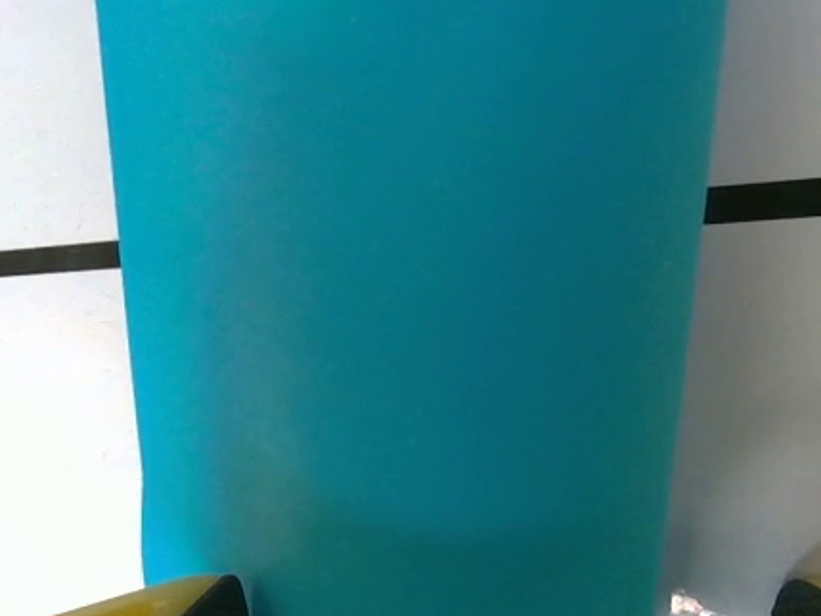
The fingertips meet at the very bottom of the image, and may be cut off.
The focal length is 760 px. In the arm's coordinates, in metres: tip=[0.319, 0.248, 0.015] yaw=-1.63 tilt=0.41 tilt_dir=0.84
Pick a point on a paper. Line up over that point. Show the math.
Paper: at (410, 287)
Spot straight below the gripper: (519, 610)
Offset right in the picture ≈ -0.009 m
Offset up in the picture ≈ 0.041 m
Picture right, in the arm's axes = (cos(yaw), sin(yaw)) = (cos(-1.63), sin(-1.63)) = (-0.059, -0.998)
Picture up, in the arm's axes = (-sin(yaw), cos(yaw)) = (0.998, -0.059)
Move = offset right × picture right + offset up × picture up = -0.009 × (-0.059, -0.998) + 0.041 × (0.998, -0.059) = (0.041, 0.007) m
Goal = tip + move = (0.319, 0.248) + (0.041, 0.007) = (0.360, 0.255) m
Length of the move = √(0.041² + 0.007²) = 0.042 m
Lined up already (within 0.02 m)? 0.042 ≥ 0.02, so no
